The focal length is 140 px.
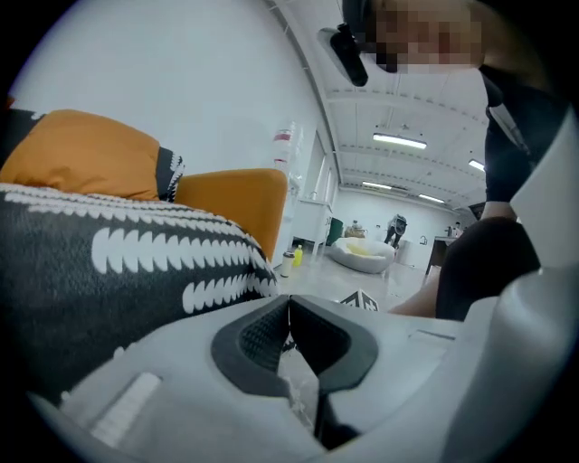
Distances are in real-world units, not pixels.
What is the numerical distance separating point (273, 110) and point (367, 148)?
3.22 metres

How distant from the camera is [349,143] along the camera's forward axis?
9.966 ft

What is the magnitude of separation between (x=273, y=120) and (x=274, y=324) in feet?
4.87

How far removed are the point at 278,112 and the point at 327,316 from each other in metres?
1.59

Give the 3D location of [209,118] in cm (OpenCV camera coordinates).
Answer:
(-44.5, -68.9, 61.3)

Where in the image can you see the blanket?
(109, 262)

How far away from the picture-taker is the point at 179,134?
0.52 meters

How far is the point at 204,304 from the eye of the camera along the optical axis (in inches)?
6.65

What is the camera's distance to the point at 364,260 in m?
1.34

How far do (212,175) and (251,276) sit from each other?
14.90 inches

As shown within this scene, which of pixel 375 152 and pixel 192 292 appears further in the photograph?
pixel 375 152

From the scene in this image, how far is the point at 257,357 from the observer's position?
65 millimetres

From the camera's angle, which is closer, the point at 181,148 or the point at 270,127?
the point at 181,148

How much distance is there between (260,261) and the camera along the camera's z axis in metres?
0.28

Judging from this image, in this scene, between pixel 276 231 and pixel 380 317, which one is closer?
pixel 380 317

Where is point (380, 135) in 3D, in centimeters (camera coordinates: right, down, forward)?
(209.0, -214.1, 224.8)

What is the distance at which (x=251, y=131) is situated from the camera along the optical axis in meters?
0.91

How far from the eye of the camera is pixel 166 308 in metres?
0.12
